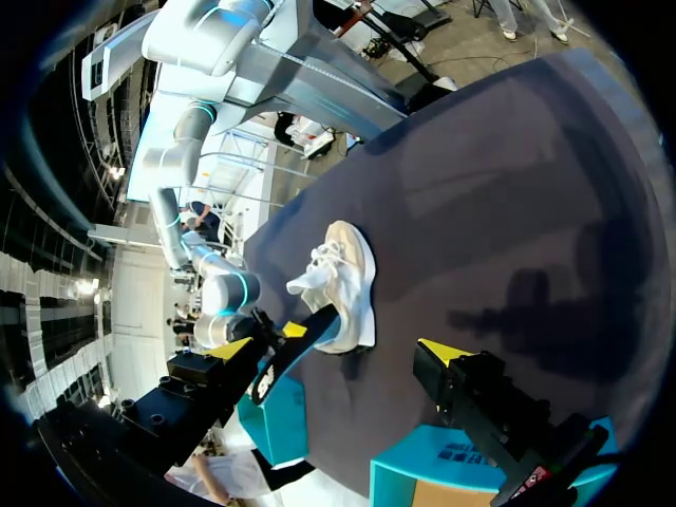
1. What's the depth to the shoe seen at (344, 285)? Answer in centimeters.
42.0
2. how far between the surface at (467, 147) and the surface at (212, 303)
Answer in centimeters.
67.3
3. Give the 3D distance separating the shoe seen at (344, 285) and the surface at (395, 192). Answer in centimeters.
21.8
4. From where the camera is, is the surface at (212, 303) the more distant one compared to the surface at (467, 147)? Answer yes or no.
yes
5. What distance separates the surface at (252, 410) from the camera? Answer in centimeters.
78.8
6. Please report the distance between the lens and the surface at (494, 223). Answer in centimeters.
28.0
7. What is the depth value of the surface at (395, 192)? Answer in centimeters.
44.2
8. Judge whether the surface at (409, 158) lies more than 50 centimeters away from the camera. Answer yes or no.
no
